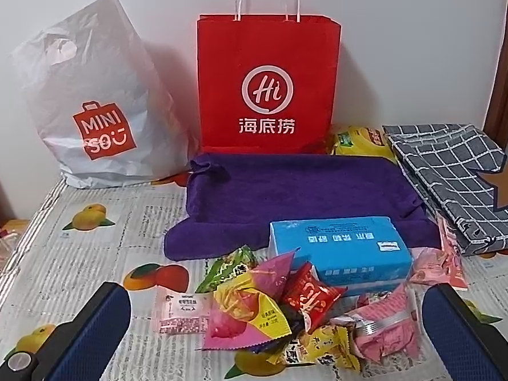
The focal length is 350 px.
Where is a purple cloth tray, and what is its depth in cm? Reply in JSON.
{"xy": [237, 194], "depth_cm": 56.5}
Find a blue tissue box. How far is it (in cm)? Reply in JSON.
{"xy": [361, 253], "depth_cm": 37.4}
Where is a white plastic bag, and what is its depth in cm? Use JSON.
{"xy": [91, 86], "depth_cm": 45.5}
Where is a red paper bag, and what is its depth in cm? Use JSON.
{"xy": [266, 71], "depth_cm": 54.4}
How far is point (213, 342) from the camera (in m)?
0.317
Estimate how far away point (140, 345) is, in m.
0.319
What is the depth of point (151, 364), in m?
0.295
